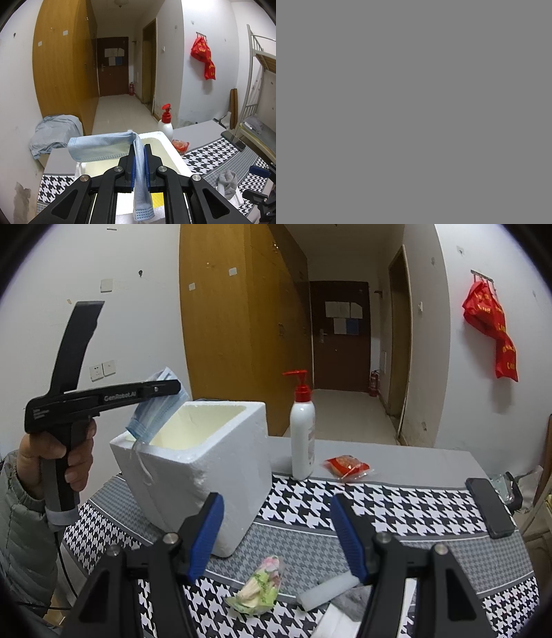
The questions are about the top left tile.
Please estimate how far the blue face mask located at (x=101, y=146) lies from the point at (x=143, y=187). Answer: Somewhere around 64 mm.
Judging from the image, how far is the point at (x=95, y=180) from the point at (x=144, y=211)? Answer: Around 54 mm.
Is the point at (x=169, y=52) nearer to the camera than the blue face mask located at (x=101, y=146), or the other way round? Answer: The blue face mask located at (x=101, y=146), I think.
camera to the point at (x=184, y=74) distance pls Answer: Depth: 1235 mm.
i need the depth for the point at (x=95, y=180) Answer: 67 mm, roughly.
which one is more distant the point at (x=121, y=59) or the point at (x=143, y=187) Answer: That's the point at (x=121, y=59).
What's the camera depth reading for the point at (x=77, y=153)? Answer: The camera is 113 mm from the point at (x=77, y=153).
